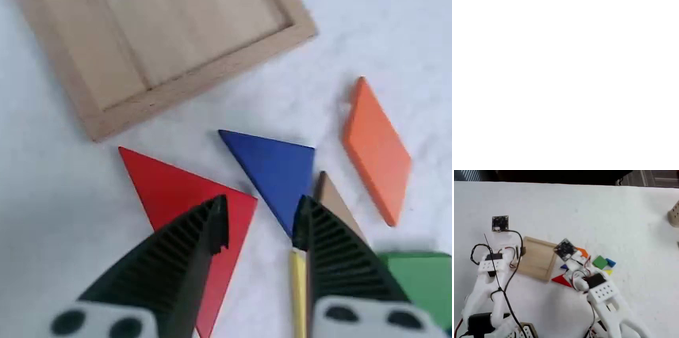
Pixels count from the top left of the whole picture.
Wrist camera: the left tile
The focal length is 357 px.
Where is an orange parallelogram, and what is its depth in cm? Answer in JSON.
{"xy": [375, 148], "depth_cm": 17.9}
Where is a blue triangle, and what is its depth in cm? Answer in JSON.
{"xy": [274, 165], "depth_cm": 17.0}
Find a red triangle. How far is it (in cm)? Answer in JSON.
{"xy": [184, 197], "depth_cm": 16.1}
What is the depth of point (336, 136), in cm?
18.5
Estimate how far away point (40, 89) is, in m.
0.165
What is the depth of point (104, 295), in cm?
8.1
